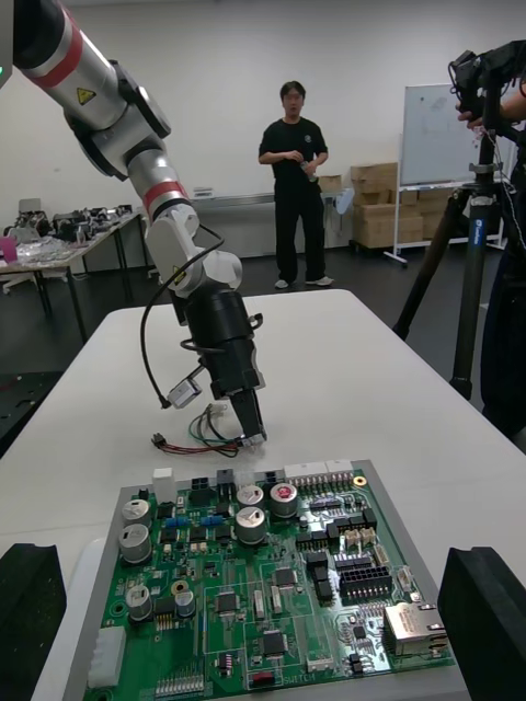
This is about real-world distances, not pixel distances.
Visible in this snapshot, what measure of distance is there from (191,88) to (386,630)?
5.278m

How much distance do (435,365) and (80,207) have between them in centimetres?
421.0

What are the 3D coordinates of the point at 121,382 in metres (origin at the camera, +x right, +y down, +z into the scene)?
(-0.258, 0.059, 0.819)

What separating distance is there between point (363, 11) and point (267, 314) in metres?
4.839

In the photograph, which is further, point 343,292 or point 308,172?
point 308,172

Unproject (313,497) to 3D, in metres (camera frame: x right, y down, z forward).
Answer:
(0.039, 0.101, 0.298)

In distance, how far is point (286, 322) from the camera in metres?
1.071

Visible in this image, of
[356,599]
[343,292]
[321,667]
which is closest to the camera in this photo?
[321,667]

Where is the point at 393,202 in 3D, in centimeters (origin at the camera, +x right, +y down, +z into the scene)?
(148.8, -162.8, 466.0)

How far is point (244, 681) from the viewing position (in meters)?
0.196

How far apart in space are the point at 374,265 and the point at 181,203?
4.305 metres

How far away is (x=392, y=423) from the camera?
24.85 inches

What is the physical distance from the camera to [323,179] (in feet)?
15.446

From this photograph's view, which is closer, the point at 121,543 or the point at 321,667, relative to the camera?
the point at 321,667

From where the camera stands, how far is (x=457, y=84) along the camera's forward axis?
3.334 ft

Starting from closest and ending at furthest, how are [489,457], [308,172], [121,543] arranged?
[121,543], [489,457], [308,172]

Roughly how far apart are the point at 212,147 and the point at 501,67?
169.22 inches

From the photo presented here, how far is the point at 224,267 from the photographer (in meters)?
0.628

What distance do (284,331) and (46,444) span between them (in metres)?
0.564

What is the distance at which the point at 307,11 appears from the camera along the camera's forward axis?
172.34 inches

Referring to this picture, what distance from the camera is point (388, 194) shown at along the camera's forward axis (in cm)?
468.1

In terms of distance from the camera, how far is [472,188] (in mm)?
1011

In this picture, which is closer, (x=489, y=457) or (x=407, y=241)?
(x=489, y=457)
